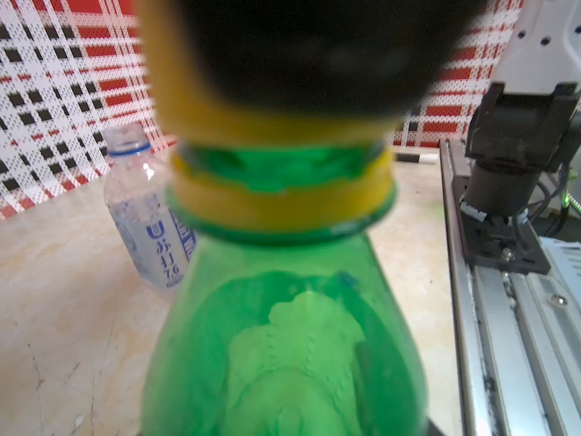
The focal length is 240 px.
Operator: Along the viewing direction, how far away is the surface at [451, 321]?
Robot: 0.22 meters from the camera.
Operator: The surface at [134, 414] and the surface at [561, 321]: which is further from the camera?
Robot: The surface at [561, 321] sits farther back.
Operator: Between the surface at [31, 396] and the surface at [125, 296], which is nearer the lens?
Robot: The nearer one is the surface at [31, 396].
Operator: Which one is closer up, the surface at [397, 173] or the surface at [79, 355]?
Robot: The surface at [79, 355] is in front.
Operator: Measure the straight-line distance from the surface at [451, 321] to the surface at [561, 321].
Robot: My estimate is 0.09 meters.
